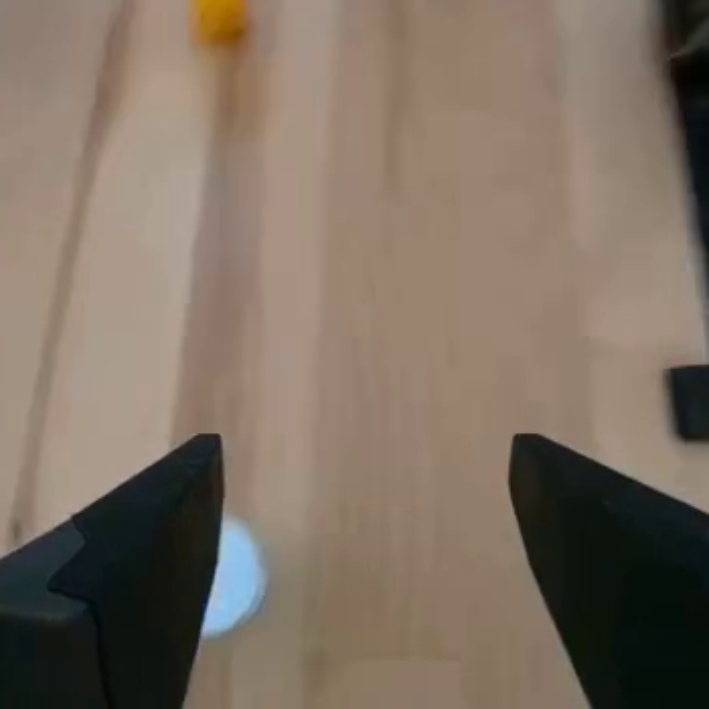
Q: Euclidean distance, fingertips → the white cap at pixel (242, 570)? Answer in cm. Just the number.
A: 9.7
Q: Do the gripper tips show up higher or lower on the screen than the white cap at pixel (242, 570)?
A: higher
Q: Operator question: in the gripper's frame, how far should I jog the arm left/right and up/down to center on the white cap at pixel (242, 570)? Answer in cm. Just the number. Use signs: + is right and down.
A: (-2.8, 7.0)
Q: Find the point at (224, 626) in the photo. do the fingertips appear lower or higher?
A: higher
